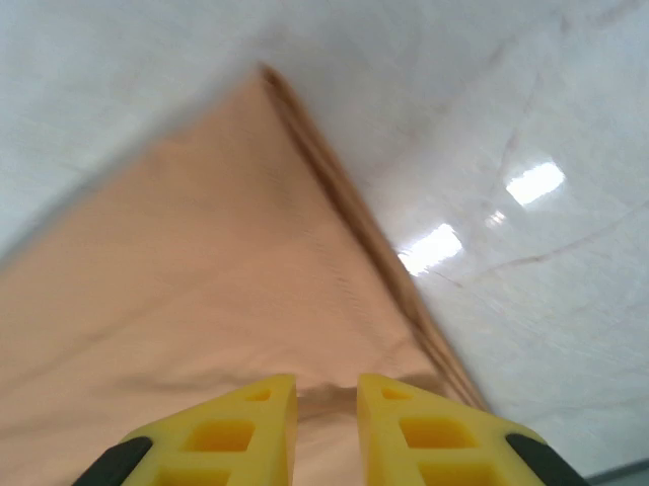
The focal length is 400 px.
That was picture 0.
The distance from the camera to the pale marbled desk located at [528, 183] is 5.0 inches.
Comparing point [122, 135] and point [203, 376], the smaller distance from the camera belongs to point [122, 135].
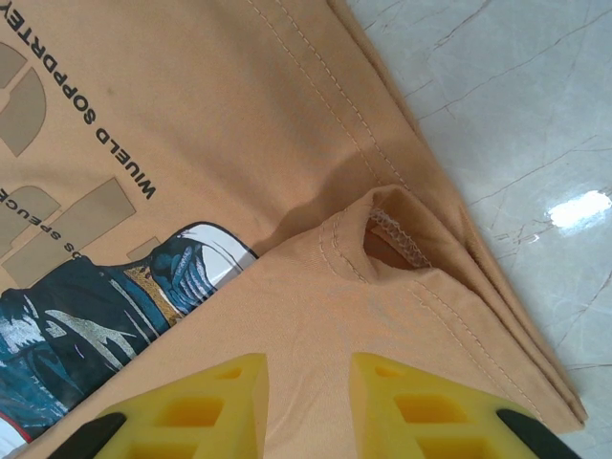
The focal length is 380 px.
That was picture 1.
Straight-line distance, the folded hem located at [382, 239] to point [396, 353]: 2.1 inches.
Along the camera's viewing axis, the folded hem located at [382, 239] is 5.1 inches out.
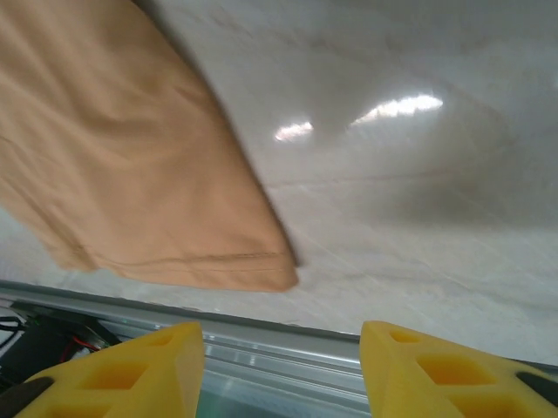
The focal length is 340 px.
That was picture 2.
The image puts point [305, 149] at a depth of 4.0 inches.
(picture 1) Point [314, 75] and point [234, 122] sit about 1.3 inches from each other.
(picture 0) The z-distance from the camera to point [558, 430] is 6.7 inches.
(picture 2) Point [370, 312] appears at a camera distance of 5.8 inches.
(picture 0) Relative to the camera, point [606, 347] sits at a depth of 5.9 inches.
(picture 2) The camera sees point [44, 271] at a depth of 11.8 inches.
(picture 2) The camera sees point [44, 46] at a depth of 4.4 inches.
